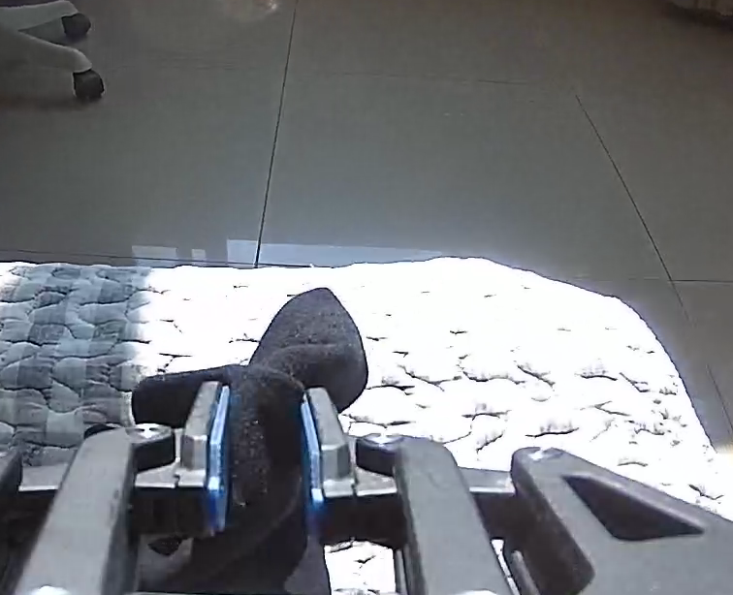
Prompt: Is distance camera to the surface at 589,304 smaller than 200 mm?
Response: No.

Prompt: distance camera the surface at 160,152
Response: About 115 cm.

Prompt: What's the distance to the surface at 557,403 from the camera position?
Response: It's 30 cm away.

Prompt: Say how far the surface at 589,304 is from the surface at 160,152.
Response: It's about 94 cm.

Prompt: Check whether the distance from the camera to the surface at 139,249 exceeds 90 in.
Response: No.

